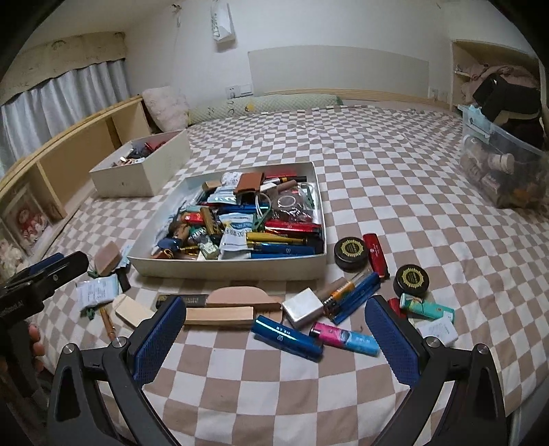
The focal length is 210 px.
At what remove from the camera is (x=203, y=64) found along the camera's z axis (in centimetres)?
93.3

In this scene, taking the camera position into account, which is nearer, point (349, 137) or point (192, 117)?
point (349, 137)

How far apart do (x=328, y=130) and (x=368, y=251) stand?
0.61 metres

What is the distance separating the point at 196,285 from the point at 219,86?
1286 mm

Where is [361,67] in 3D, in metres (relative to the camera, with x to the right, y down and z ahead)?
(0.512, -1.021, 0.900)

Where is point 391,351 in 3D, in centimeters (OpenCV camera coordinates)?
(5.1, 5.1, 7.4)

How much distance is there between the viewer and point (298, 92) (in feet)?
3.48

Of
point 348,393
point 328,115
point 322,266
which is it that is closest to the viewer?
point 348,393

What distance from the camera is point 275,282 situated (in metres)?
0.28

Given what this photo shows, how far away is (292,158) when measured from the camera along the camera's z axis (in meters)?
0.56

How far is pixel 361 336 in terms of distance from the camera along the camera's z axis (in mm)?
193

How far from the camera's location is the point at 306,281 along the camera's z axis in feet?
0.89

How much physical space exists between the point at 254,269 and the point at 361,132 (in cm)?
66.9

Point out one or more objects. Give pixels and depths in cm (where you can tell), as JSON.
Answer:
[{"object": "shallow white tray", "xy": [226, 271], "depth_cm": 26.9}, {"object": "silver box", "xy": [304, 307], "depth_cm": 22.6}, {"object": "deeper white box", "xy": [141, 171], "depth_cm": 47.7}, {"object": "clear plastic bin", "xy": [504, 171]}, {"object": "blue tube", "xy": [287, 338], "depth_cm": 20.2}]

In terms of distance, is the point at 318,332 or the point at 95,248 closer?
the point at 318,332

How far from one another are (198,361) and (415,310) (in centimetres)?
25.5

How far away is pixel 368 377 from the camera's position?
0.532ft

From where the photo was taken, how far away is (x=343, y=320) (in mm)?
222
